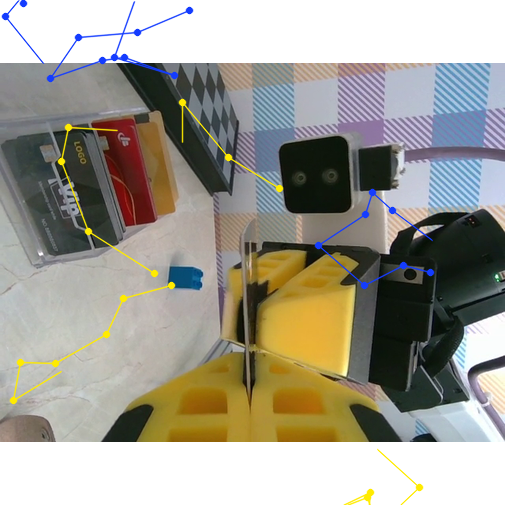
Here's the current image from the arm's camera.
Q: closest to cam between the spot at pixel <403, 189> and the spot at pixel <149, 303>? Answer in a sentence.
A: Comparing the spot at pixel <403, 189> and the spot at pixel <149, 303>, the smaller distance from the camera belongs to the spot at pixel <149, 303>.
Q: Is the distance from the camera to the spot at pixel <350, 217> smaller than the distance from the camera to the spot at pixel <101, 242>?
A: Yes.
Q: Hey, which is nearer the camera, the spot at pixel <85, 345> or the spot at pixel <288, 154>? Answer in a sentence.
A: In the comparison between the spot at pixel <85, 345> and the spot at pixel <288, 154>, the closer to the camera is the spot at pixel <288, 154>.
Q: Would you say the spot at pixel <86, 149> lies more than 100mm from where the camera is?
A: Yes.
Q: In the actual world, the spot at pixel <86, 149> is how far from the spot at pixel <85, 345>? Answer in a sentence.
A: In the real scene, the spot at pixel <86, 149> and the spot at pixel <85, 345> are separated by 185mm, point to point.
